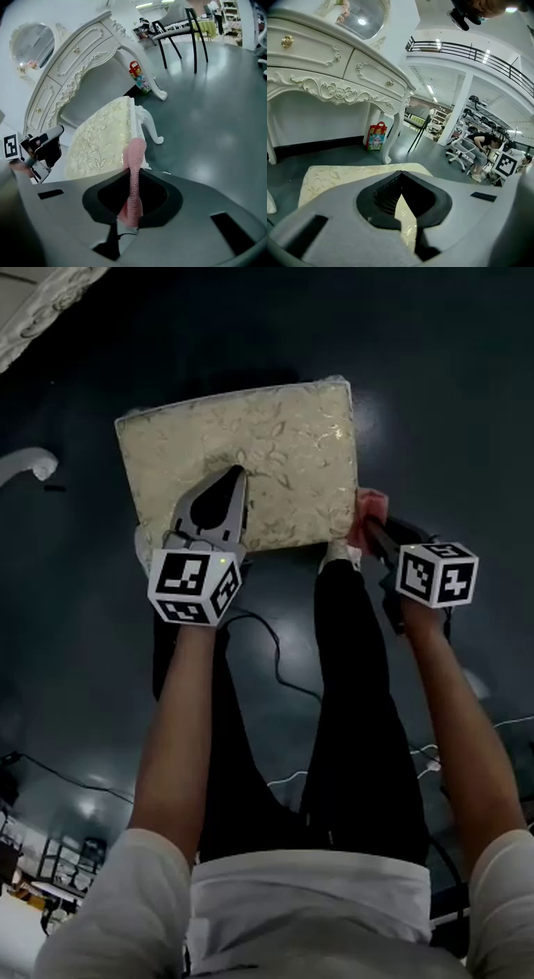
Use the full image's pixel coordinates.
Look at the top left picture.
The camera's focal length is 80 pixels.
the seat seen at (101, 144) depth - 157 mm
foreground pick, the point at (107, 64) vs the cloth seen at (135, 156) - the cloth seen at (135, 156)
deeper object, the point at (96, 65) vs the point at (171, 98) - the point at (171, 98)
depth of the point at (124, 104) - 191 mm
the point at (154, 128) vs the point at (98, 122) farther - the point at (154, 128)
camera-to-point at (197, 149) distance - 357 mm
